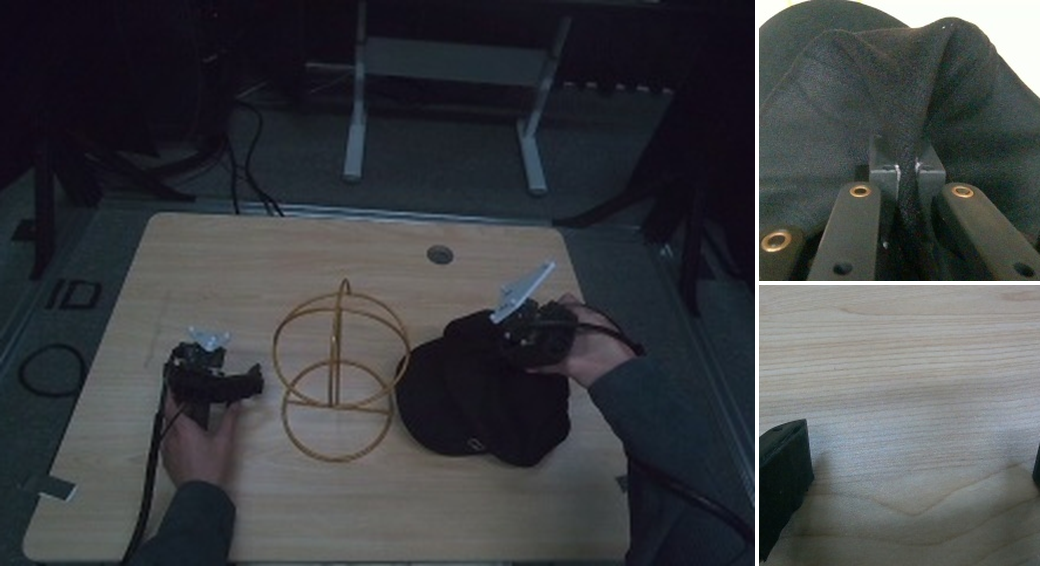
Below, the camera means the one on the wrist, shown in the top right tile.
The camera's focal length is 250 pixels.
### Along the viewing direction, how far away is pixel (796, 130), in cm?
12.6 cm

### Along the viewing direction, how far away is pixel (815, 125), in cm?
12.8 cm

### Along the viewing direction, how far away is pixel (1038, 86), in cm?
27.0 cm

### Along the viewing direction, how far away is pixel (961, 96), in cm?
13.8 cm

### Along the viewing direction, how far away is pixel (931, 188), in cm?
8.5 cm

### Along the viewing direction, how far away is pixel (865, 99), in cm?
12.7 cm

